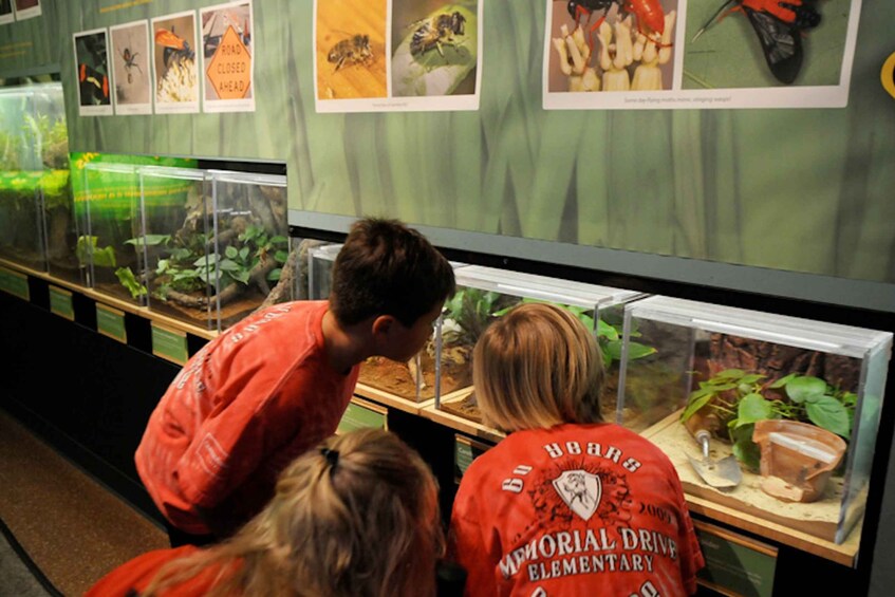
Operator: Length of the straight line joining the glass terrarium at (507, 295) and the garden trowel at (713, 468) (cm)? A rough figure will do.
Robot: approximately 50 cm
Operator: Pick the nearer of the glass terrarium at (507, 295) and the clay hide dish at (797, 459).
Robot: the clay hide dish
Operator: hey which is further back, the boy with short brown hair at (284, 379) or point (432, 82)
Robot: point (432, 82)
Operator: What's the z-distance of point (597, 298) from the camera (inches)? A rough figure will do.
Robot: approximately 75 in
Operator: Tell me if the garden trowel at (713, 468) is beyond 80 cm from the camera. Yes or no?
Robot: yes
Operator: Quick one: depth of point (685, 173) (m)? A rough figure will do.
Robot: approximately 1.71 m
